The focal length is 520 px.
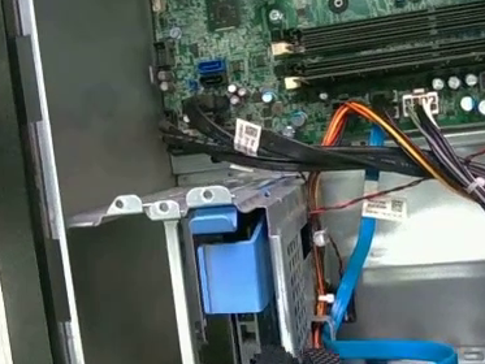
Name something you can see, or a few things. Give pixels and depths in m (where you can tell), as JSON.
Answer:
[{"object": "looped blue flat cable", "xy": [390, 355]}, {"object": "disk", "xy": [234, 268], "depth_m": 0.190}]

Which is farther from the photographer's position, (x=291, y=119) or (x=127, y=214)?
(x=291, y=119)

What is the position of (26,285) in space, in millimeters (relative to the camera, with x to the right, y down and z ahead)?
(-80, 39, 196)

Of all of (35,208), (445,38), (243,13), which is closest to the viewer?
(35,208)

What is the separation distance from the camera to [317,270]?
267mm

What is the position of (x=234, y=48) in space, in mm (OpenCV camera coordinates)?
(-5, -84, 325)

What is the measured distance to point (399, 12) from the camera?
0.969 ft

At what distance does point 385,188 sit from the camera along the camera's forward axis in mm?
270

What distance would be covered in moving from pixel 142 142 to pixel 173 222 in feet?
0.412

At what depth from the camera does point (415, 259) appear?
32.6 cm

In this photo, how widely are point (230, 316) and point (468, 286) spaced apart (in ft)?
0.627

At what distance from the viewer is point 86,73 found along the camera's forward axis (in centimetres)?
25.7

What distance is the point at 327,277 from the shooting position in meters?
0.283

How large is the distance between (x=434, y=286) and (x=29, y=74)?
263mm

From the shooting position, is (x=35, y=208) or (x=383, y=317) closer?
(x=35, y=208)

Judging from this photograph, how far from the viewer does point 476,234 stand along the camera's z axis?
31.4 cm

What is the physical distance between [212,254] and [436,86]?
0.171 metres

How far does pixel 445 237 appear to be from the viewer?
319mm
